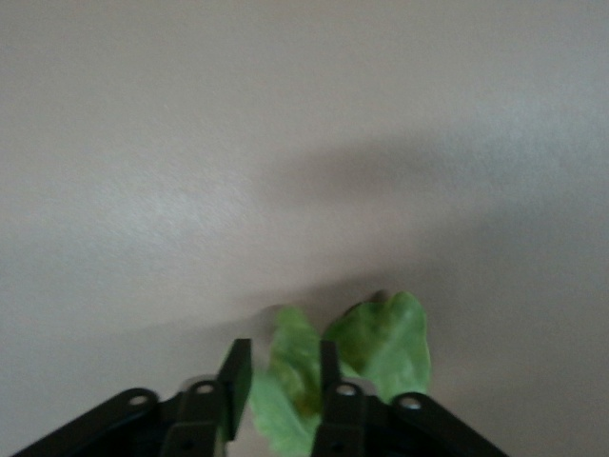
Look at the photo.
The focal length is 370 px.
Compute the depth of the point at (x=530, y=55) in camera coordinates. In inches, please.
8.1 inches
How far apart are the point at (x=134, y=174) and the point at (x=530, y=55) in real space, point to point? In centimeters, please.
23.5 centimeters
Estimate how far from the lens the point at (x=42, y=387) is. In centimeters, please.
22.3 centimeters
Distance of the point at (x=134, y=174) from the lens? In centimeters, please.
21.1 centimeters
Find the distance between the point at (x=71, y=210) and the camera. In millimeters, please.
213 millimeters
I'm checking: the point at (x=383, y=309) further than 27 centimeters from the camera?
No
